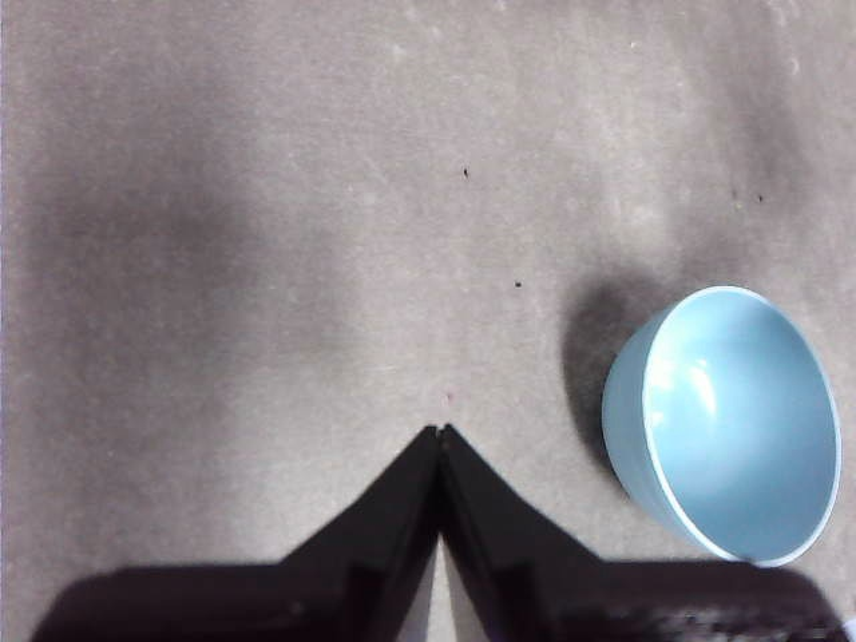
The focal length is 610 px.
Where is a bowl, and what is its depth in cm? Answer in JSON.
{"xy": [728, 423], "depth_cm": 31.7}
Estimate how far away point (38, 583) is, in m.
0.191
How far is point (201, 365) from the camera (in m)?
0.226
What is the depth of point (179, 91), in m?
0.245
